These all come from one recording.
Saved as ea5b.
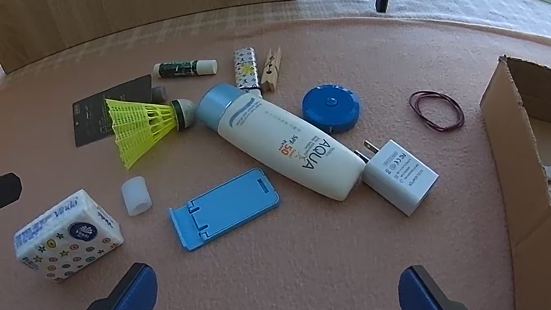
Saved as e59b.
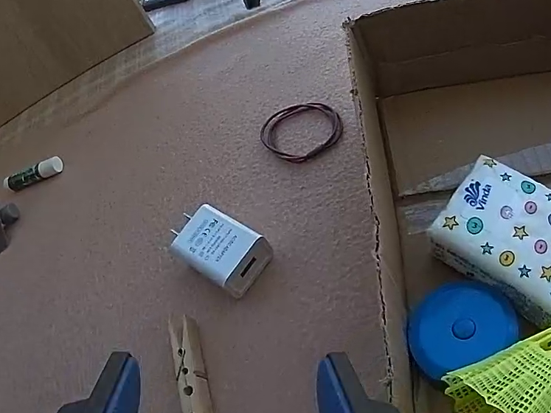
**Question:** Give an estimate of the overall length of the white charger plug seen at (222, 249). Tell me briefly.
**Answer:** Around 53 mm long.

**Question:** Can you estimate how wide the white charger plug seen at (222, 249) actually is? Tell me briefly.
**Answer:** It's about 35 mm across.

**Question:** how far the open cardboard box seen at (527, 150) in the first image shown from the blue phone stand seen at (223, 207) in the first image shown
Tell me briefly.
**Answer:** About 227 mm, straight-line.

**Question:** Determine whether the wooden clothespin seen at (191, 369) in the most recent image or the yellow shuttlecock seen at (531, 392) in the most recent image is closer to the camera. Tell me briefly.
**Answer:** The yellow shuttlecock is closer.

